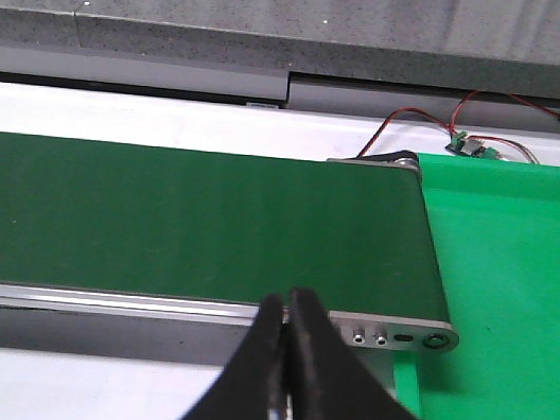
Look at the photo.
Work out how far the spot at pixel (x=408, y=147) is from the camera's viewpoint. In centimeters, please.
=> 54.5 centimeters
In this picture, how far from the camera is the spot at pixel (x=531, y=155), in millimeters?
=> 533 millimeters
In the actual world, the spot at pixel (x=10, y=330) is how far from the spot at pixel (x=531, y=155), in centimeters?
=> 49.4 centimeters
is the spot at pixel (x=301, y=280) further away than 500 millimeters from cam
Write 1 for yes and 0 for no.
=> 0
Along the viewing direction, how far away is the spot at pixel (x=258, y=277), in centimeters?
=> 33.3 centimeters
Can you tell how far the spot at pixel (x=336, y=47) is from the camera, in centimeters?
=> 52.5 centimeters
